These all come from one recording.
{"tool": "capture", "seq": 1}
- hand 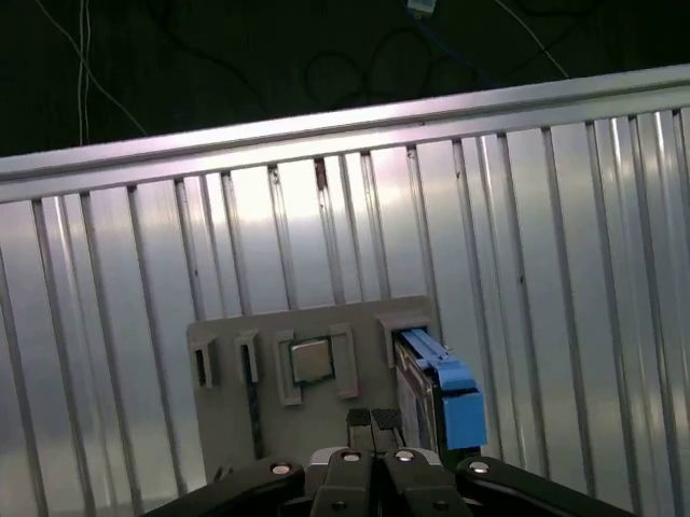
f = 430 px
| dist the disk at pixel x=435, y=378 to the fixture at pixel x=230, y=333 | 19.6 cm. |
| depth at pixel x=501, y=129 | 36.8 cm. |
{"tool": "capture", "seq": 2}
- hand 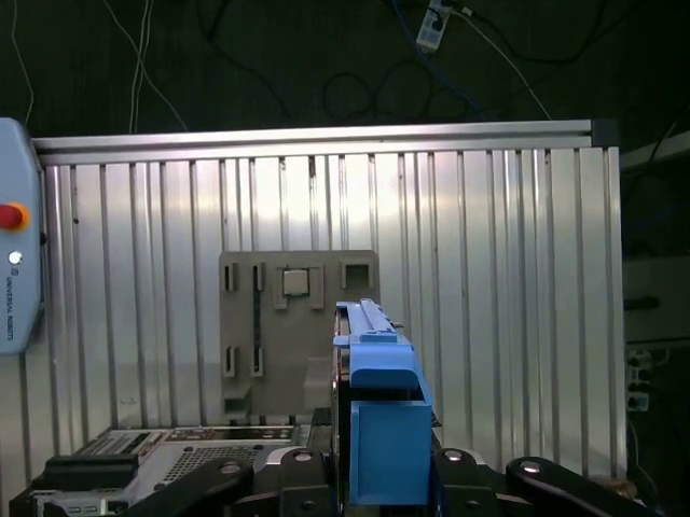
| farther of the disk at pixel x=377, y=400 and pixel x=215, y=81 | Pixel x=215, y=81. |
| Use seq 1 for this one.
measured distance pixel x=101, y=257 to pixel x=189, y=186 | 9.6 cm. |
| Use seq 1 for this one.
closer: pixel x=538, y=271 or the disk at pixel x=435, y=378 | The disk at pixel x=435, y=378. |
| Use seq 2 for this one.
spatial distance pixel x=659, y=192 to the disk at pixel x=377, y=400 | 171.1 cm. |
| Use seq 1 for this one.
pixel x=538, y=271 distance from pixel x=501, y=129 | 12.8 cm. |
